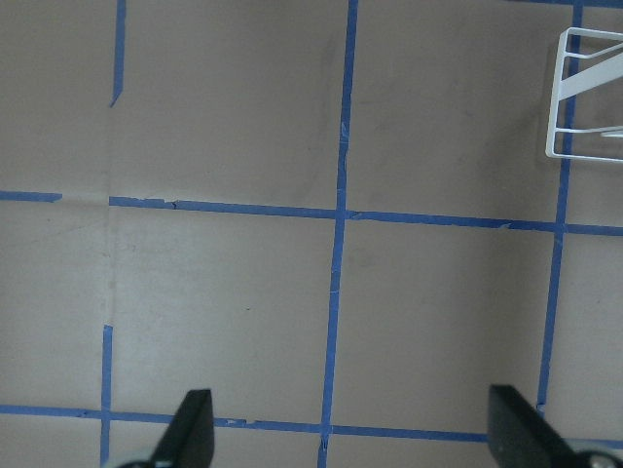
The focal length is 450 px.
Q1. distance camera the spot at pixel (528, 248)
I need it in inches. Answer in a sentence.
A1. From the viewpoint of this photo, the spot at pixel (528, 248) is 19.4 inches away.

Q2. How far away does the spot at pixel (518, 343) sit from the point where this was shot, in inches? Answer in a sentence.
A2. In camera coordinates, the spot at pixel (518, 343) has a depth of 19.7 inches.

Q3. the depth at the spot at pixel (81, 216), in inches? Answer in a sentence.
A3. Seen from the camera, the spot at pixel (81, 216) lies at a depth of 19.3 inches.

